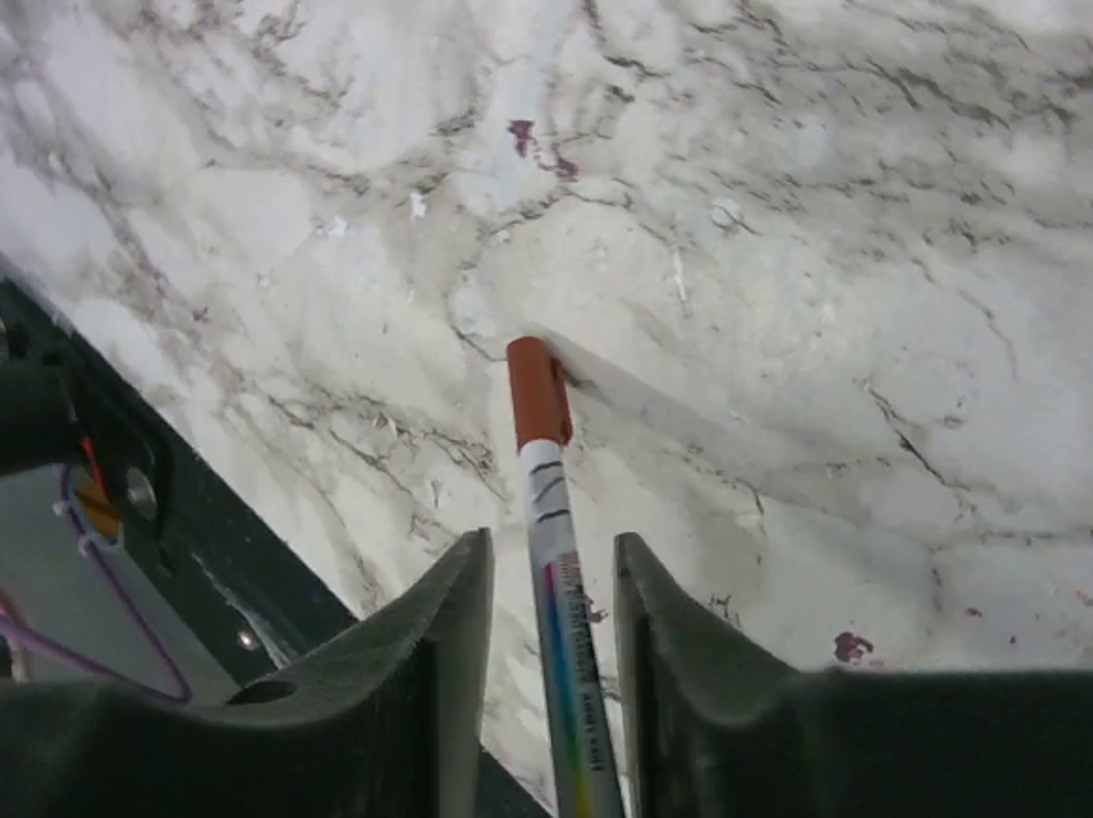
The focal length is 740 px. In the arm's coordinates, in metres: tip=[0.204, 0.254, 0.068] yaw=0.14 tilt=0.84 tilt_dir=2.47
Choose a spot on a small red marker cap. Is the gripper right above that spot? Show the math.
Small red marker cap: at (535, 373)
Spot straight below the gripper: (552, 549)
Offset right in the image ~ -0.035 m
Offset up in the image ~ 0.026 m
Image right, in the arm's axes = (cos(yaw), sin(yaw)) = (cos(0.14), sin(0.14)) = (0.990, 0.140)
Image up, in the arm's axes = (-sin(yaw), cos(yaw)) = (-0.140, 0.990)
Move = offset right * image right + offset up * image up = -0.035 * (0.990, 0.140) + 0.026 * (-0.140, 0.990) = (-0.038, 0.021) m
New position = tip + move = (0.204, 0.254) + (-0.038, 0.021) = (0.166, 0.275) m
Length of the move = sqrt((-0.038)**2 + 0.021**2) = 0.043 m
Lined up (within 0.02 m)? 0.043 >= 0.02, so no
